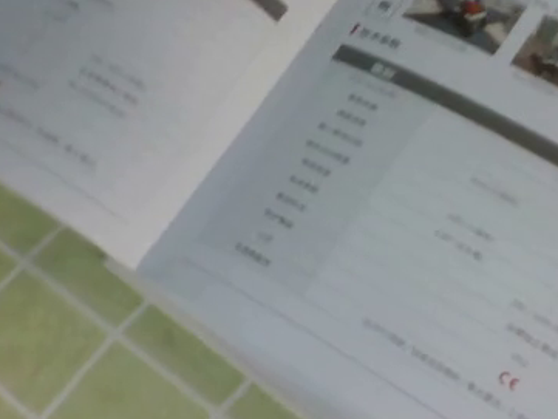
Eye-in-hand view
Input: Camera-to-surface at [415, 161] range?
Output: 13.4 inches
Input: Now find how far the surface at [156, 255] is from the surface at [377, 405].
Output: 3.6 inches
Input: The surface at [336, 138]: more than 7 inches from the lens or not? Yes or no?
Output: yes
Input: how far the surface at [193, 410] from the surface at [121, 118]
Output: 4.4 inches
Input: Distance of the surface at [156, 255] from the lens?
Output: 12.9 inches
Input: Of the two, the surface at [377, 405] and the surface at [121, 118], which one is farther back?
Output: the surface at [121, 118]
